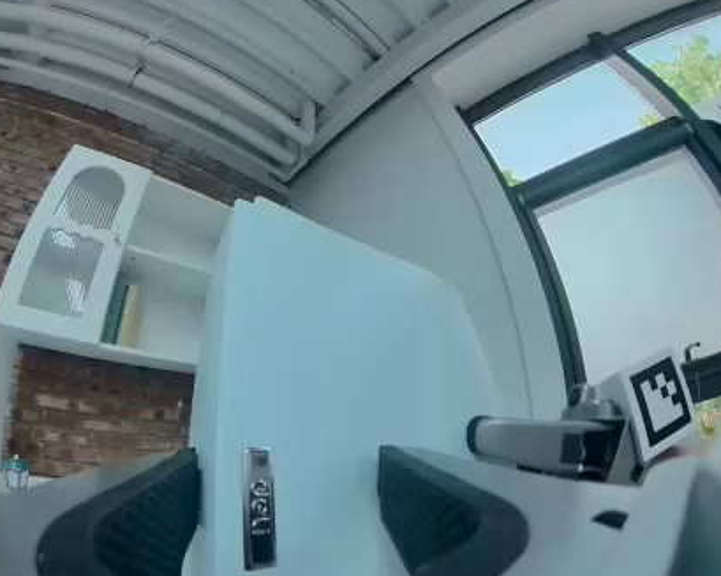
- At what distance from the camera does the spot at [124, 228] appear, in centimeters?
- Measured from the camera, the spot at [124, 228] is 62.7 cm away.
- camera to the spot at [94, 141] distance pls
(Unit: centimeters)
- In camera coordinates, the spot at [94, 141] has a depth of 86.4 cm.
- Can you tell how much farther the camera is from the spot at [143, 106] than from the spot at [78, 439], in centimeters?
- Depth-wise, the spot at [143, 106] exceeds the spot at [78, 439] by 51.8 cm.
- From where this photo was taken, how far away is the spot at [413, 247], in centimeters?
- The estimated depth of the spot at [413, 247] from the camera is 110.1 cm.
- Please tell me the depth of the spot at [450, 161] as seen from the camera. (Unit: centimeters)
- The depth of the spot at [450, 161] is 111.9 cm.
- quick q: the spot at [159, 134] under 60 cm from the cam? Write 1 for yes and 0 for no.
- 0
